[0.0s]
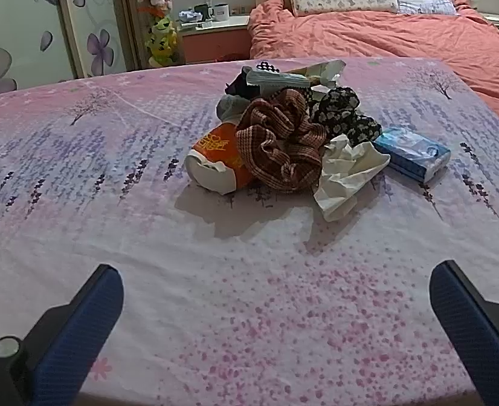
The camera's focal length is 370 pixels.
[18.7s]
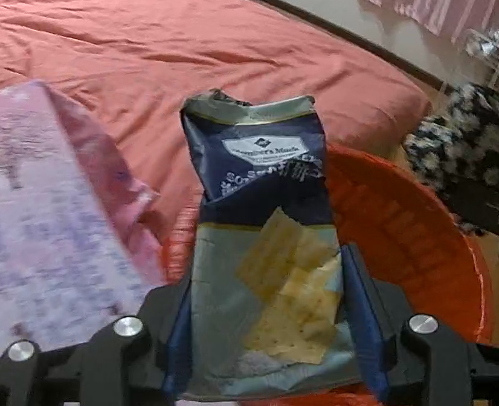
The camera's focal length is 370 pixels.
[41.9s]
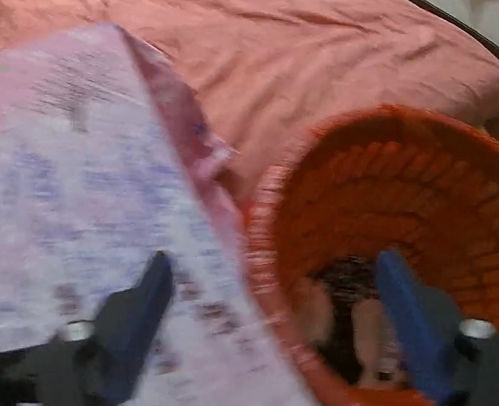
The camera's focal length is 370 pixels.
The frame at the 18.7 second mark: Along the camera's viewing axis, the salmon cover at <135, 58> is 100.5 cm out.
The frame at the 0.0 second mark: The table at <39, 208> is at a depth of 36.9 cm.
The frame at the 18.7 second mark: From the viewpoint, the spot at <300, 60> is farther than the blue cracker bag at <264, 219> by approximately 96.9 cm.
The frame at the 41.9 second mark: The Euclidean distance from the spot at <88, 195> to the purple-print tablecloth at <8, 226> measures 6.1 cm.
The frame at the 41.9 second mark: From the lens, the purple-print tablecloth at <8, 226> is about 20.8 cm away.
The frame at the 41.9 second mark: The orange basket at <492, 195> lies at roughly 31.5 cm from the camera.
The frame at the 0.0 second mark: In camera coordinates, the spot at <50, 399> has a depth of 7.0 cm.
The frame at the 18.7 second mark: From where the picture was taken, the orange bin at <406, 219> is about 37.7 cm away.
